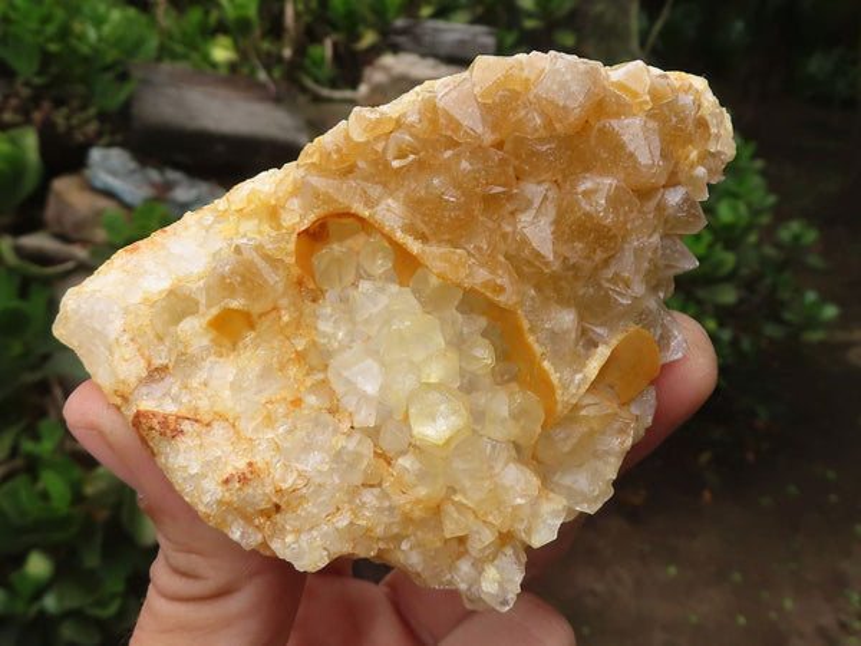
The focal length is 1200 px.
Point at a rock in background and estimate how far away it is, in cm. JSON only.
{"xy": [213, 121], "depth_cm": 112.3}
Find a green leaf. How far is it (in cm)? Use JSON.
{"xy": [71, 593], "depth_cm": 74.3}
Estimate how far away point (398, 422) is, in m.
0.51
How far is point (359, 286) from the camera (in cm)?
51.3
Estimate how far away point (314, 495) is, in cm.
50.2
